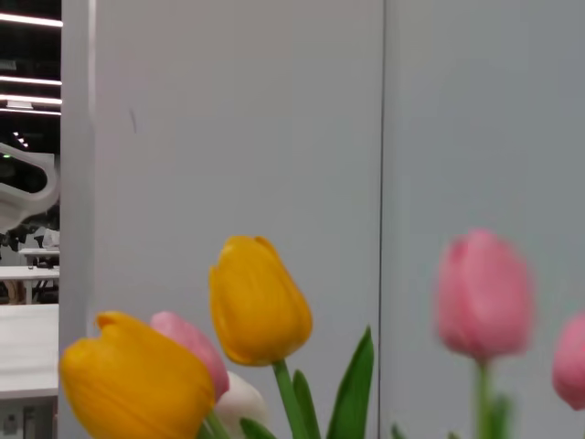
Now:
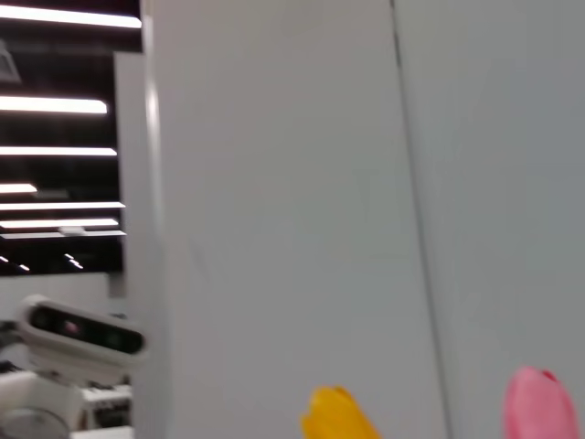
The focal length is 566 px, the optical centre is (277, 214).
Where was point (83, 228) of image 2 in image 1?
[30, 104]
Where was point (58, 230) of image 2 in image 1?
[6, 104]
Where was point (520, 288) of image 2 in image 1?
[478, 189]
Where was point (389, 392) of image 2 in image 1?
[330, 285]
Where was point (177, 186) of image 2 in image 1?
[116, 37]
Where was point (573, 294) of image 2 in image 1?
[533, 198]
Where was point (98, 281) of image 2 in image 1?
[46, 162]
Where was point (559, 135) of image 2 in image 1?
[549, 23]
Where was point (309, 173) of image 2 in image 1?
[270, 43]
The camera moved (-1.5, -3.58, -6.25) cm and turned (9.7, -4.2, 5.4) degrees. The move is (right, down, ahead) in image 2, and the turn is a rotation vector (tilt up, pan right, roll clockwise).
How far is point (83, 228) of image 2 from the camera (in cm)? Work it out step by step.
Match in image 1: (30, 104)
Lens distortion: small
Corrected for the turn = (30, 104) rotated by (-9.7, 4.2, -5.4) degrees = (77, 223)
Disparity in x = 77 - 83 = -6 px, too small to triangulate
Depth: about 565.8 cm
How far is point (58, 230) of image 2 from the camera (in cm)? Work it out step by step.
Match in image 1: (6, 104)
Lens distortion: small
Corrected for the turn = (6, 104) rotated by (-9.7, 4.2, -5.4) degrees = (55, 226)
Disparity in y = 226 - 230 = -4 px, too small to triangulate
Depth: about 560.2 cm
